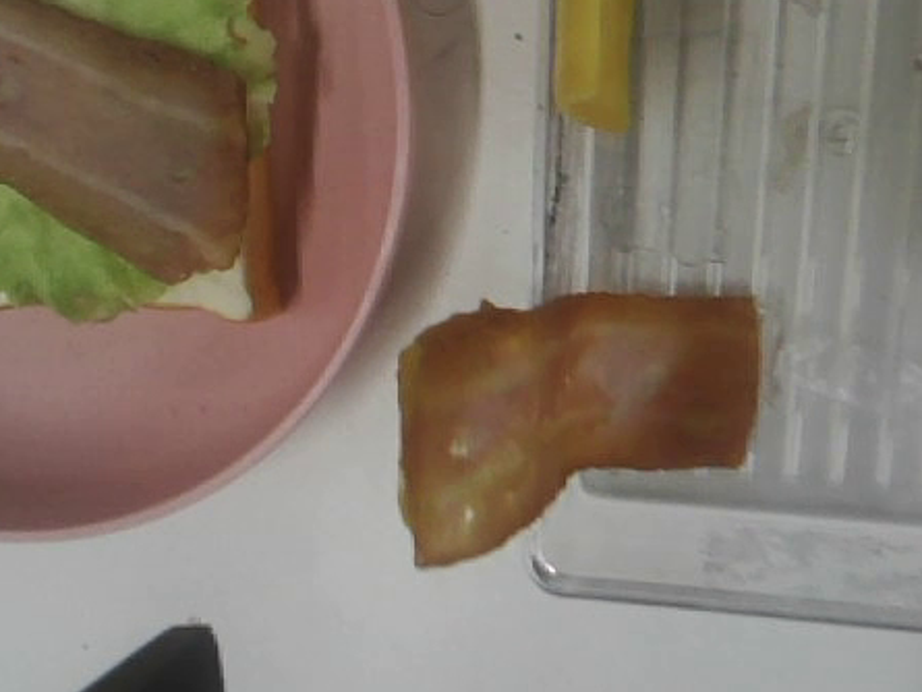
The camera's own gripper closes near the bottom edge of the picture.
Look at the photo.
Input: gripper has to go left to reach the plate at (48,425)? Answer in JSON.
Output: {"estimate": true}
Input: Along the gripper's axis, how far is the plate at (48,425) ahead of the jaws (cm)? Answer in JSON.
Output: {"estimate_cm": 14.8}
